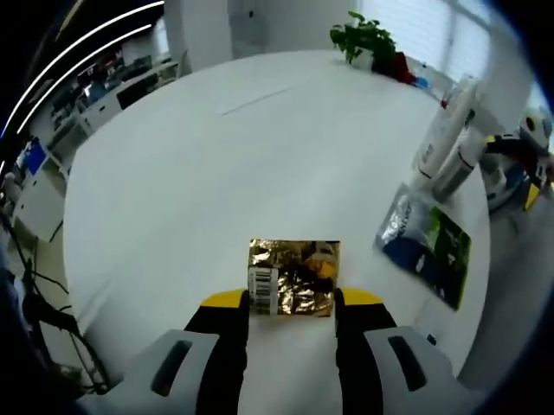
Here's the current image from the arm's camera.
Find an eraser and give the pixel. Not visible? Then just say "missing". missing
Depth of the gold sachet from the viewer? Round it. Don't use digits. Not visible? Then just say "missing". twelve centimetres
